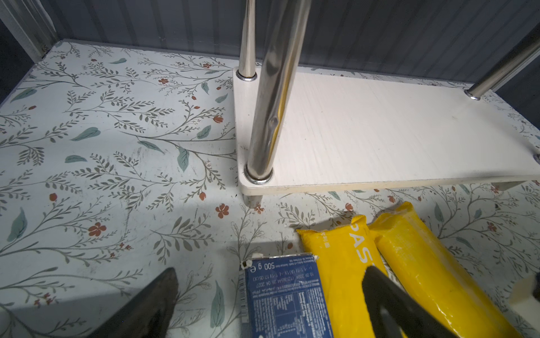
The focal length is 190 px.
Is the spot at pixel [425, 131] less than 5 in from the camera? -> no
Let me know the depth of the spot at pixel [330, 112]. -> about 10.5 in
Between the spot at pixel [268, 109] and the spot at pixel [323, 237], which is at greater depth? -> the spot at pixel [323, 237]
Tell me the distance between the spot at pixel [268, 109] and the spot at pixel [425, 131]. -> about 11.1 in
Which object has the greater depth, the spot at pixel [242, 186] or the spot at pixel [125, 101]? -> the spot at pixel [125, 101]
